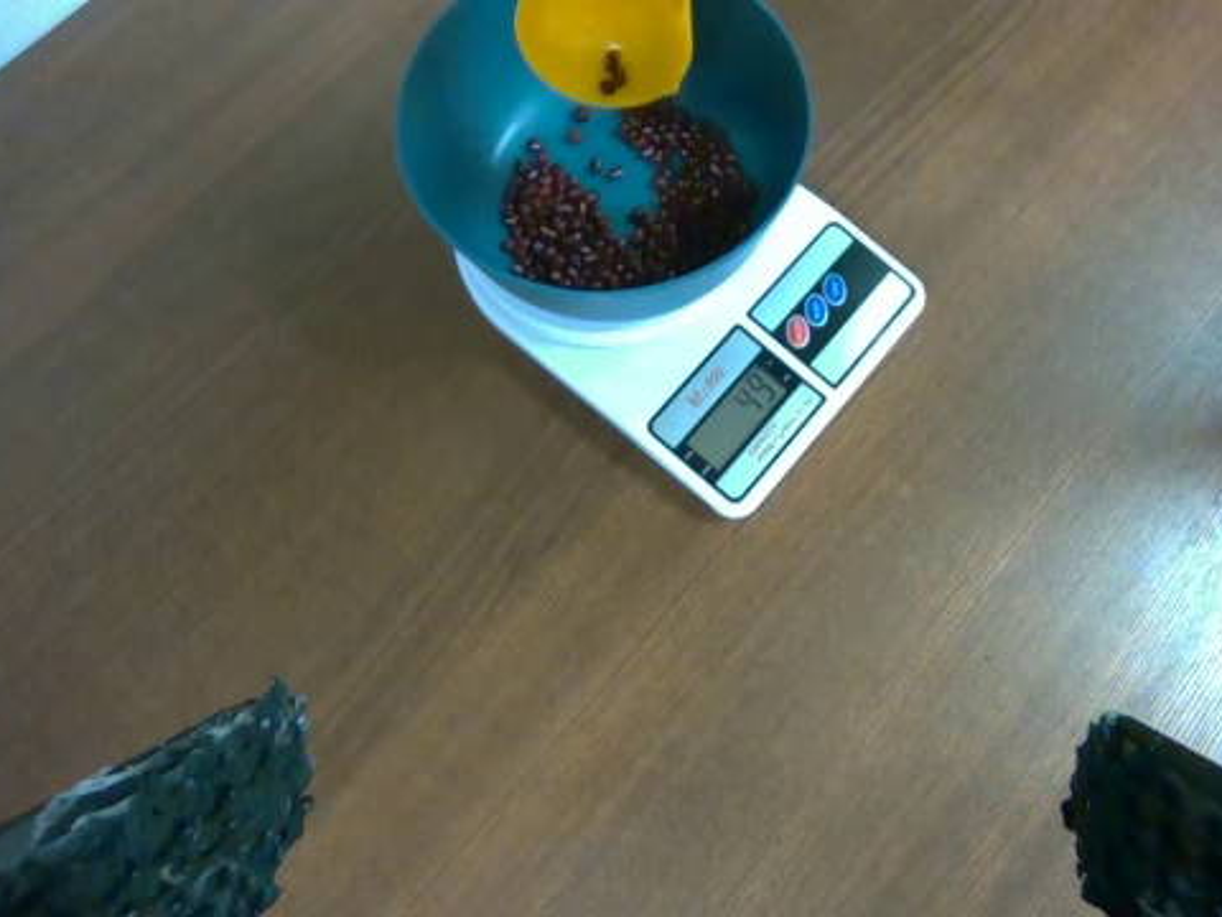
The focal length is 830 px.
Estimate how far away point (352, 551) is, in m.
0.389
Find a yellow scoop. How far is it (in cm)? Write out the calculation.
Position in the image: (604, 47)
Edges: (523, 53), (691, 53)
Size in pixels = 691 - 523 = 168 px
Real size ≈ 6.4 cm
Depth = focal length * real size / size in pixels = 830 * 6.4 / 168 = 31.6 cm
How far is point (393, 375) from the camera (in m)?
0.412
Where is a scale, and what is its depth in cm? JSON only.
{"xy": [721, 380], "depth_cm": 39.1}
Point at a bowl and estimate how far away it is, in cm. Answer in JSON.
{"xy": [474, 103], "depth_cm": 37.5}
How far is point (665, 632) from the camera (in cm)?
38.0
